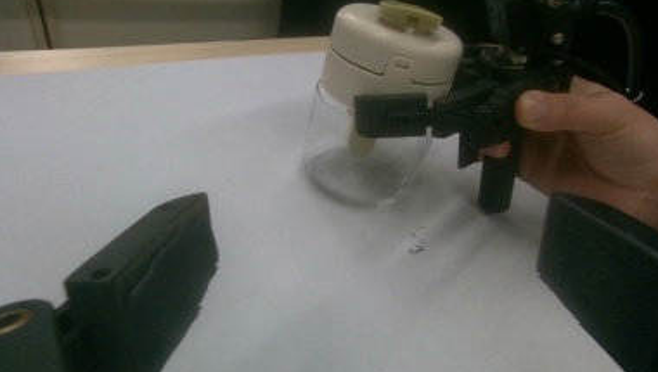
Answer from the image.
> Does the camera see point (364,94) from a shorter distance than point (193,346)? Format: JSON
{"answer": false}
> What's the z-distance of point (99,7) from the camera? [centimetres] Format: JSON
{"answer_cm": 126.5}
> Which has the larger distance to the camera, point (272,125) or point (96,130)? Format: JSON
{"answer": "point (272,125)"}
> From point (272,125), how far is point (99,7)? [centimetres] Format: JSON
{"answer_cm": 129.9}
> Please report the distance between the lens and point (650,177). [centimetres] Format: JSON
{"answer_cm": 21.1}
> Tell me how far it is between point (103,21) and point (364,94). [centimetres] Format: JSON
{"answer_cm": 143.4}
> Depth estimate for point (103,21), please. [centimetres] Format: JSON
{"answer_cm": 129.4}
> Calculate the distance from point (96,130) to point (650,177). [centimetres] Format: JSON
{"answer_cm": 35.8}
